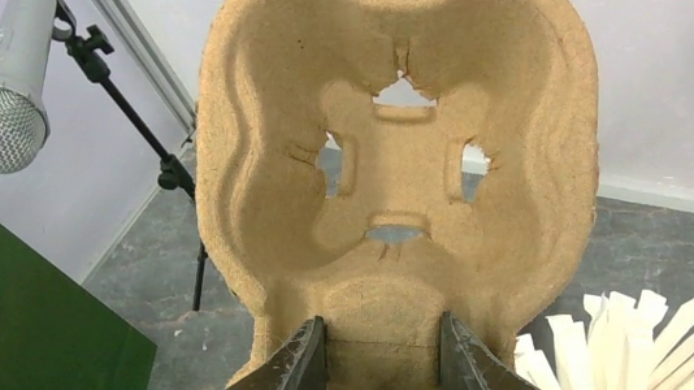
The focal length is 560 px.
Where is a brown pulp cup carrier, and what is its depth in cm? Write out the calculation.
Position in the image: (337, 21)
Endpoints: (216, 264), (576, 264)
Size in pixels = 576 − 216 = 360 px
Actual size ≈ 9.4 cm
Distance = focal length × actual size ÷ size in pixels = 560 × 9.4 ÷ 360 = 14.6 cm
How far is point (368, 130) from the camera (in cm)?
18.7
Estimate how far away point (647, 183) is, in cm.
63.1
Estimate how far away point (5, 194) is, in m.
0.719
